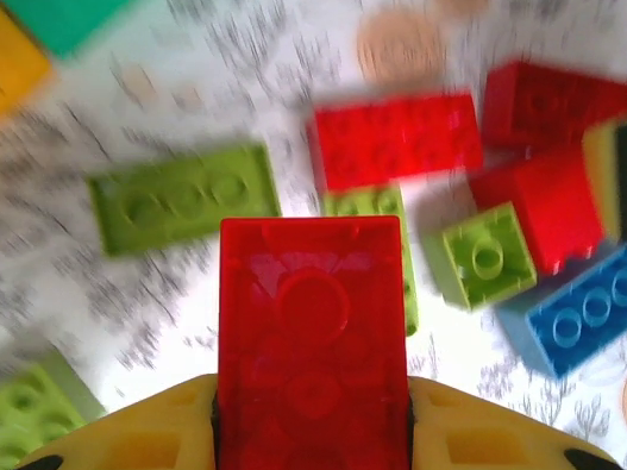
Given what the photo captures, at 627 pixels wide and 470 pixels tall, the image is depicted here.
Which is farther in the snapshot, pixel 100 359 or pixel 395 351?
pixel 100 359

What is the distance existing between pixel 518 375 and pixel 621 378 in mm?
55

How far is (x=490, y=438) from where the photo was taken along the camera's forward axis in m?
0.070

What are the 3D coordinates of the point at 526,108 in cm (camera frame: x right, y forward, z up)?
(8.4, 18.3, 5.0)

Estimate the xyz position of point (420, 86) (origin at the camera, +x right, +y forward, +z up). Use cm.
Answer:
(4.5, 19.6, 6.3)

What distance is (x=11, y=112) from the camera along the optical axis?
0.162 metres

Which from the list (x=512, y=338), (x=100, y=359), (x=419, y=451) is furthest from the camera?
(x=512, y=338)

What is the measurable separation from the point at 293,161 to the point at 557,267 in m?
0.109

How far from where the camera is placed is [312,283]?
7.7 cm

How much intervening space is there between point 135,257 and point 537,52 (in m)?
0.193

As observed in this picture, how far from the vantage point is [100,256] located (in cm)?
16.9

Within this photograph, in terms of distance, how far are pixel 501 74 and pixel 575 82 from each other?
0.030 metres

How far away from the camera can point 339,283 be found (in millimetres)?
77

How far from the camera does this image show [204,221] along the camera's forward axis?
0.168 metres

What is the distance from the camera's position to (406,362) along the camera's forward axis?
76 mm

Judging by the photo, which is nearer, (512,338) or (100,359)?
(100,359)

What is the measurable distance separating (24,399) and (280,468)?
11.4cm

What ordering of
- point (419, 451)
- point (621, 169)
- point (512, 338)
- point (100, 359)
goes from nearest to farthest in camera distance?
point (419, 451)
point (621, 169)
point (100, 359)
point (512, 338)

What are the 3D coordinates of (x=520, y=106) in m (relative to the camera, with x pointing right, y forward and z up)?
(0.081, 0.182, 0.051)

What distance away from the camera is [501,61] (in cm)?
20.4

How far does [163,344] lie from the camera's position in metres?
0.174

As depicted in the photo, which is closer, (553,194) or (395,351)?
(395,351)

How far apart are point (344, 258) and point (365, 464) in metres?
0.033
